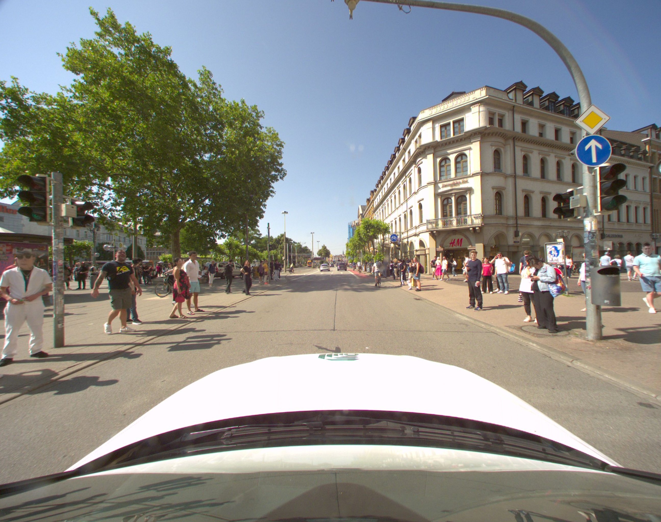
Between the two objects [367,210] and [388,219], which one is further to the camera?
[367,210]

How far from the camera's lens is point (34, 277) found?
165 inches

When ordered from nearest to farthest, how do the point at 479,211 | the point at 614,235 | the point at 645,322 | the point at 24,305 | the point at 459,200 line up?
the point at 24,305 → the point at 645,322 → the point at 479,211 → the point at 459,200 → the point at 614,235

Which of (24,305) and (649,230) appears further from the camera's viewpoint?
(649,230)

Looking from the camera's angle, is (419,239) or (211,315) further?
(419,239)

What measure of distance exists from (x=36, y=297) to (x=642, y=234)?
50.7 meters

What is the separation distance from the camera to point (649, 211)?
3129 centimetres

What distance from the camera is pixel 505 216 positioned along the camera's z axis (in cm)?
2264

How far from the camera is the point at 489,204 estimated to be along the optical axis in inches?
884

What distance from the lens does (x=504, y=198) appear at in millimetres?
22815

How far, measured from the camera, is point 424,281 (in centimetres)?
1767

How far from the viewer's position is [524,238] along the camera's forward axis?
23791mm

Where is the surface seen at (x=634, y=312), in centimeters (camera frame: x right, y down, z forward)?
(783, 136, 647)

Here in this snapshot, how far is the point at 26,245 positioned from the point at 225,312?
1104 cm

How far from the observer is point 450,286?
14.0m

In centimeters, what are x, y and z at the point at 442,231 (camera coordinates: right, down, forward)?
(1053, -274, 2433)

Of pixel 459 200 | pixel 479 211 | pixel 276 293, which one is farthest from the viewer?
pixel 459 200

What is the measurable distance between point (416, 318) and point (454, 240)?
22.3 meters

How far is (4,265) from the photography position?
10.3 metres

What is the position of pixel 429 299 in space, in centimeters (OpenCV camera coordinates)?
(390, 164, 1022)

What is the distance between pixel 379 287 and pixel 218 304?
29.8 ft

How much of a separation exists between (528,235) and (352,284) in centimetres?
1987

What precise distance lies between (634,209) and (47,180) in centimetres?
4916
